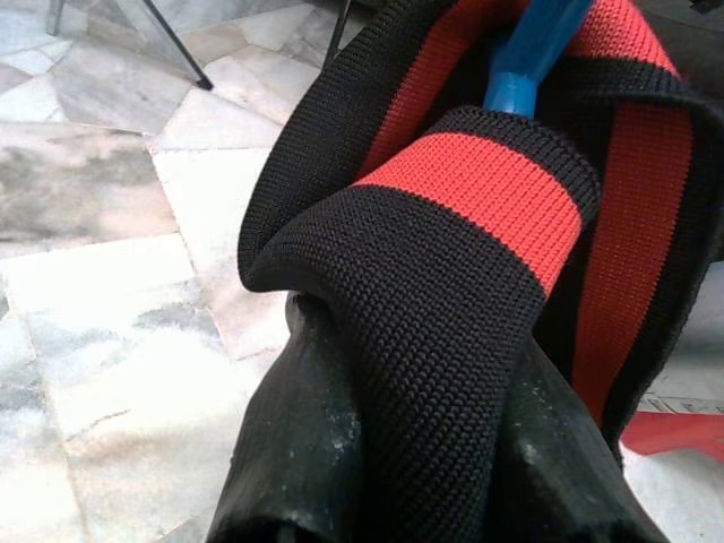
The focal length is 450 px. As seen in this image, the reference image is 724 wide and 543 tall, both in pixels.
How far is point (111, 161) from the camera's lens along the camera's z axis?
37.07 inches

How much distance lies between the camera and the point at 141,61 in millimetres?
1100

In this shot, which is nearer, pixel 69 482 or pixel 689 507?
pixel 69 482

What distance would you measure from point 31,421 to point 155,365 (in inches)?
7.22

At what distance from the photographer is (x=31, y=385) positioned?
0.70 metres

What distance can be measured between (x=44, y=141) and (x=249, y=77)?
48.0 cm

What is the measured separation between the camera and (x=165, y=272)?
840 millimetres

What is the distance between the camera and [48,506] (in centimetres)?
62.9

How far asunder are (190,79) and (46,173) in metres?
0.40

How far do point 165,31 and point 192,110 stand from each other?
170 mm

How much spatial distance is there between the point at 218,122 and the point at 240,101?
3.50 inches

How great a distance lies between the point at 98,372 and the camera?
28.71 inches

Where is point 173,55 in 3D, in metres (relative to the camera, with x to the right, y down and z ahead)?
(-0.473, -0.546, 1.130)

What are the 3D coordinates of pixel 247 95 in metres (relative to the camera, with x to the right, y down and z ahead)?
(-0.281, -0.434, 1.104)

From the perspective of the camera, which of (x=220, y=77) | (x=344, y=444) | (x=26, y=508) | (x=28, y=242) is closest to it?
(x=344, y=444)

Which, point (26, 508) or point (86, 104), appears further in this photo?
point (86, 104)

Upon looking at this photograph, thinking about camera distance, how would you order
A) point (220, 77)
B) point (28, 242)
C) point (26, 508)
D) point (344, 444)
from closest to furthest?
point (344, 444) → point (26, 508) → point (28, 242) → point (220, 77)

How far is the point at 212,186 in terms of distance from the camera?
3.126ft

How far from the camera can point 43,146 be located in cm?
93.1

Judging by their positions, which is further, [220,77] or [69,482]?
[220,77]

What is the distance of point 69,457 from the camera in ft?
2.17

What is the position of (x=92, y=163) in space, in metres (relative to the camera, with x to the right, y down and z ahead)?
(-0.558, -0.227, 0.930)

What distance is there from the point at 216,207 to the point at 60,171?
1.047 ft
